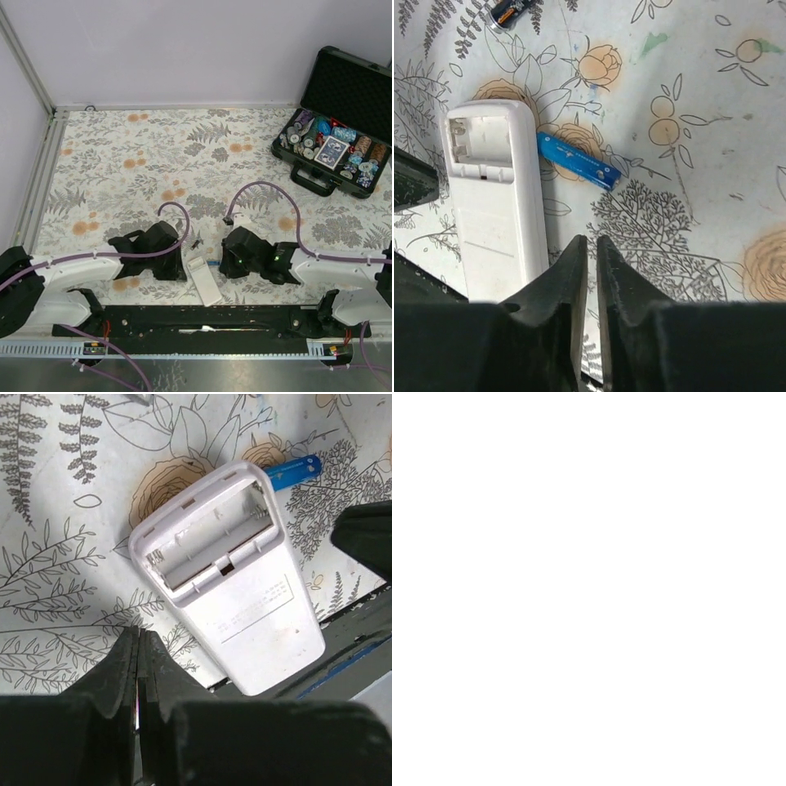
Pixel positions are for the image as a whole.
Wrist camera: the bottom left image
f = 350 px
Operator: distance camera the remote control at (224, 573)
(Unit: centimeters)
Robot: The camera is 14.0cm from the remote control at (224, 573).
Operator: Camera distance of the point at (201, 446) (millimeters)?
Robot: About 129mm.
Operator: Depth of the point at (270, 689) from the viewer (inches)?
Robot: Roughly 9.9in from the viewpoint.
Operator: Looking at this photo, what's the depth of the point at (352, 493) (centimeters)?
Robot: Roughly 19.6cm.
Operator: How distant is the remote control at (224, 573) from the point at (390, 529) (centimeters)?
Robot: My estimate is 6.5cm.
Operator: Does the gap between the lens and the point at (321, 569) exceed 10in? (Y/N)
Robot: N
